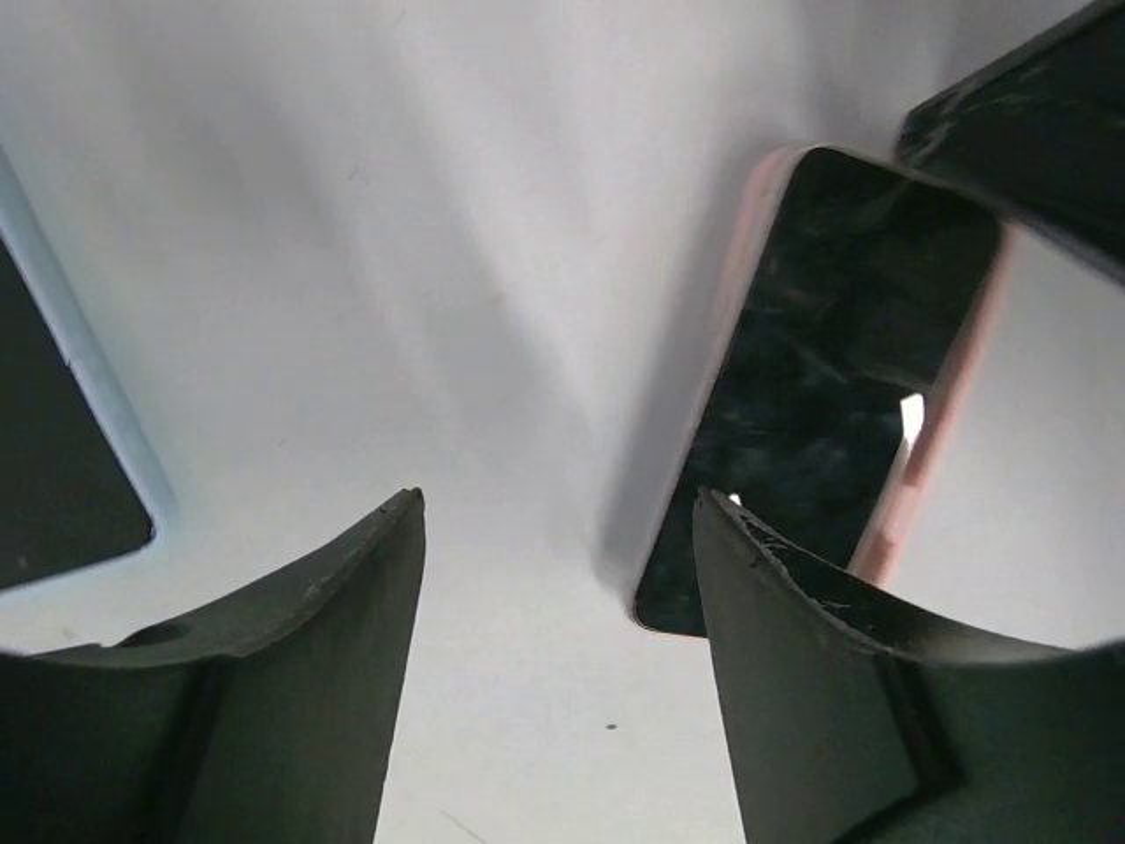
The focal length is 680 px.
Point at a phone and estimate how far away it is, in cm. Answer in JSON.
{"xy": [862, 273], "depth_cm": 18.7}
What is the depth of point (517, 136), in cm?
18.1
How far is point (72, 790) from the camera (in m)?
0.047
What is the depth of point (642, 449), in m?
0.211
